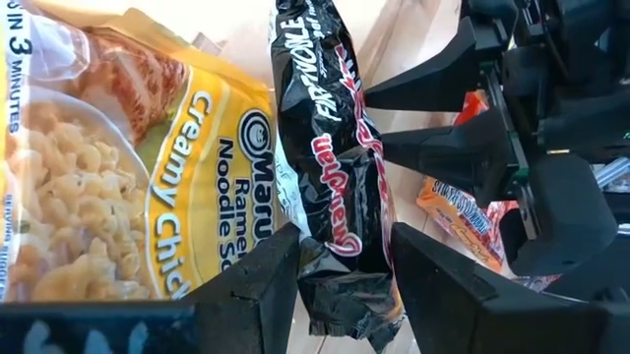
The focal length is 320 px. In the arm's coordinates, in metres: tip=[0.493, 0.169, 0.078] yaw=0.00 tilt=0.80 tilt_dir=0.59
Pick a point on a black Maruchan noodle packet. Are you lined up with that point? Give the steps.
Black Maruchan noodle packet: pixel (330, 158)
Where the gripper would land if it went straight down: (347, 235)
Error right in the picture: about -0.014 m
Error up in the picture: about 0.025 m
Picture right, in the arm's axes = (cos(yaw), sin(yaw)) = (cos(0.00), sin(0.00)) = (1.000, 0.000)
Picture up, in the arm's axes = (-sin(yaw), cos(yaw)) = (0.000, 1.000)
Move = error right * picture right + error up * picture up = -0.014 * (1.000, 0.000) + 0.025 * (0.000, 1.000) = (-0.014, 0.025) m
Target = tip + move = (0.493, 0.169) + (-0.014, 0.025) = (0.479, 0.194) m
Distance to move = sqrt((-0.014)^2 + 0.025^2) = 0.029 m
Lined up (within 0.02 m)? 0.029 >= 0.02, so no
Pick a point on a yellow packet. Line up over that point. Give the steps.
Yellow packet: pixel (119, 177)
Where the gripper would land if it went straight down: (347, 235)
Error right in the picture: about -0.065 m
Error up in the picture: about 0.019 m
Picture right, in the arm's axes = (cos(yaw), sin(yaw)) = (cos(0.00), sin(0.00)) = (1.000, 0.000)
Picture up, in the arm's axes = (-sin(yaw), cos(yaw)) = (0.000, 1.000)
Move = error right * picture right + error up * picture up = -0.065 * (1.000, 0.000) + 0.019 * (0.000, 1.000) = (-0.065, 0.019) m
Target = tip + move = (0.493, 0.169) + (-0.065, 0.019) = (0.428, 0.188) m
Distance to move = sqrt((-0.065)^2 + 0.019^2) = 0.068 m
Lined up before the move (within 0.02 m)? 0.068 >= 0.02, so no
